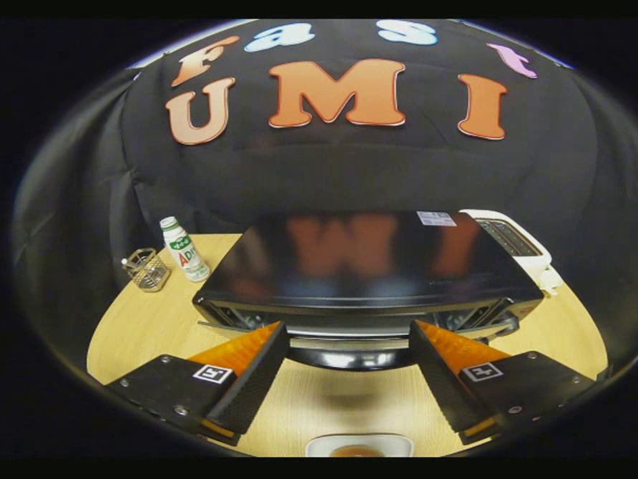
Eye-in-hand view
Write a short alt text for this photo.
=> A two-fingered gripper faces a dark boxy appliance on a wooden table, with colorful letters on a black cloth behind it.
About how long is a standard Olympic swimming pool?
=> 50 metres
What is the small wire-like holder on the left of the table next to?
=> It is next to a white bottle with green and red markings.
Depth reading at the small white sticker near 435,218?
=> 33.6cm
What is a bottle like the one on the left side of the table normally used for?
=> It is normally used for holding and pouring a liquid.
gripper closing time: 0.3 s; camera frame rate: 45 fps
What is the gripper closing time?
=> 0.3 s
